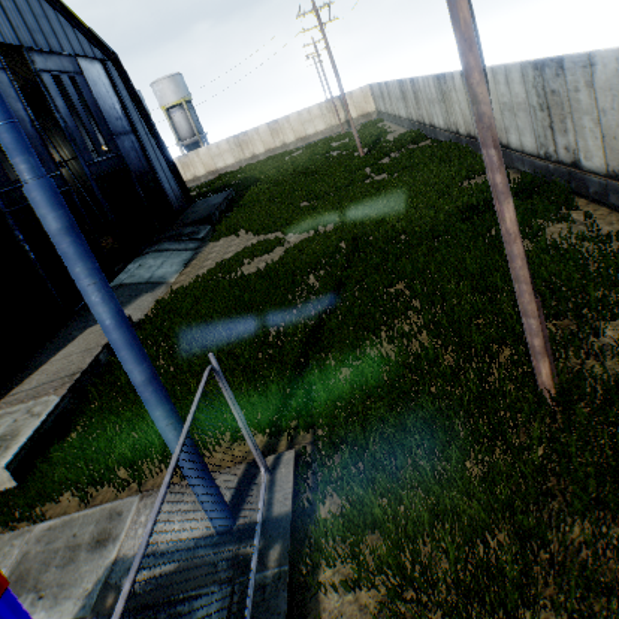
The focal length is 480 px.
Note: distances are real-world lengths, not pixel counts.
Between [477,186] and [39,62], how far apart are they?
20.0 m

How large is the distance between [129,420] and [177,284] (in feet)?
31.9

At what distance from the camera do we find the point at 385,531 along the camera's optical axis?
586cm

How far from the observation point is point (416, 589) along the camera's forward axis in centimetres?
532

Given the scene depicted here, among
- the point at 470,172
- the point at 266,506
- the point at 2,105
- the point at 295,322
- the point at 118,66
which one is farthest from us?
the point at 118,66

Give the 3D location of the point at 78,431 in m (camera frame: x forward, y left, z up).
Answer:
(11.22, 5.26, -2.71)

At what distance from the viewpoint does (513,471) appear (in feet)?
19.6

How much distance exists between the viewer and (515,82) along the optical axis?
14.3m

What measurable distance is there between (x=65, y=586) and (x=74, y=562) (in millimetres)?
382

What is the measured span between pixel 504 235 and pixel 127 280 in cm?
1791

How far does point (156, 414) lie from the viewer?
6.05 metres

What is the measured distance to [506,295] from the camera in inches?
371

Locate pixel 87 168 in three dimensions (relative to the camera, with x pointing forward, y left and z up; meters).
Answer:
(22.22, 10.60, 6.81)

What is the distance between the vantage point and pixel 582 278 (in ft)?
30.0

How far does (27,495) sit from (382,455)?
7.11 meters

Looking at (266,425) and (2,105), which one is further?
(266,425)

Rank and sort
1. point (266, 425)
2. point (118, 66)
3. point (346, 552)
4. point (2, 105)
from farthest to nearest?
1. point (118, 66)
2. point (266, 425)
3. point (346, 552)
4. point (2, 105)

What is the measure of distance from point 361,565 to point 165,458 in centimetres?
449

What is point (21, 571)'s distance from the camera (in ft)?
25.2

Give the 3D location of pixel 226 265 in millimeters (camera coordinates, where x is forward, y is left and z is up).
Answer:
(18809, 3280, 1815)

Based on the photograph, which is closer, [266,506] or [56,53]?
[266,506]

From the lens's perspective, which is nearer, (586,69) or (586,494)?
(586,494)

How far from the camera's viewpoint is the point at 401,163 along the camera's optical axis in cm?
2350
